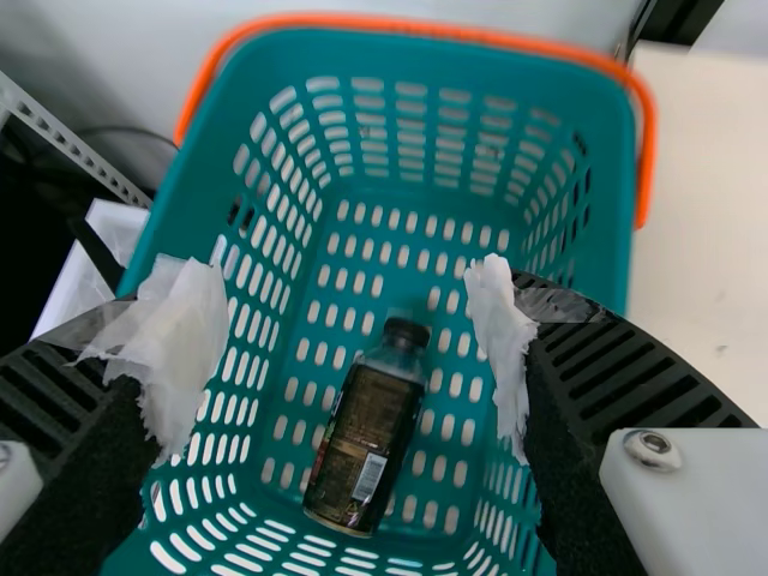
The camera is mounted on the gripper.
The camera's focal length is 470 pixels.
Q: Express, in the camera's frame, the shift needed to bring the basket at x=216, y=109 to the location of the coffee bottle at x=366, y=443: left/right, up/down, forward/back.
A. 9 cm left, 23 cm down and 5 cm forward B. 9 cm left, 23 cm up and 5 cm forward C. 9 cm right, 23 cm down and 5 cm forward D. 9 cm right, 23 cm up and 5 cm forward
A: C. 9 cm right, 23 cm down and 5 cm forward
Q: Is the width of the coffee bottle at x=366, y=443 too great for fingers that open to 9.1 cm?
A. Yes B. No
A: B. No
